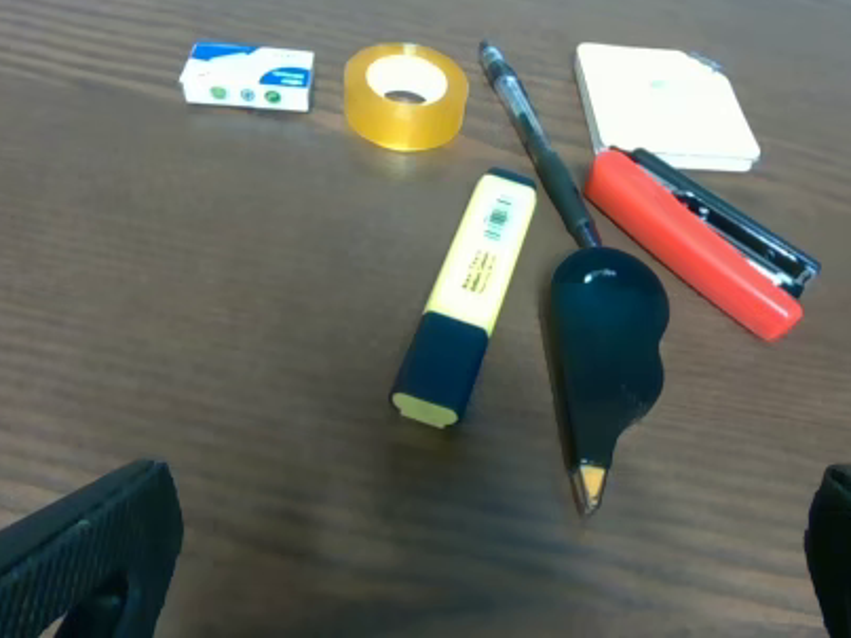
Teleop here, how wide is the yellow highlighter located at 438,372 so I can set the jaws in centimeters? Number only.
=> 2.4
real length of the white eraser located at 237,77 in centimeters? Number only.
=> 5.3
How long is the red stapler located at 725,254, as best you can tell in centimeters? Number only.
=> 9.9
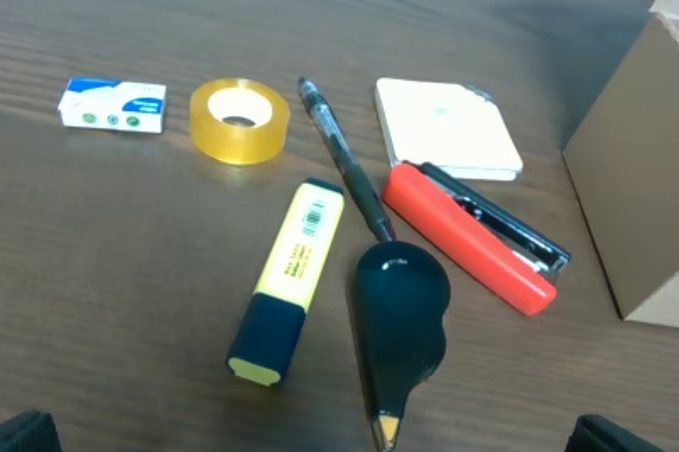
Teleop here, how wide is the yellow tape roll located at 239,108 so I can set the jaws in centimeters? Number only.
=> 5.3
